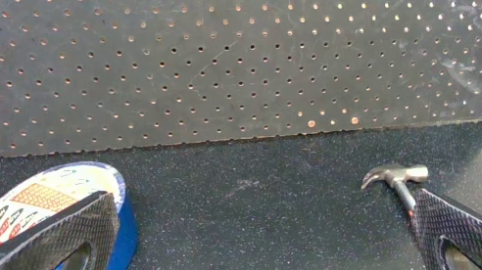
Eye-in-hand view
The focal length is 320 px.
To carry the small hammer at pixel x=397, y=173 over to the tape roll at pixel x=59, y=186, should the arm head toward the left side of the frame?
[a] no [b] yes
b
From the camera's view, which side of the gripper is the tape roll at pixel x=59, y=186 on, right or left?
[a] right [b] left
b
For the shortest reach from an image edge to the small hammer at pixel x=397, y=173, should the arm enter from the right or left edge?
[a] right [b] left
a
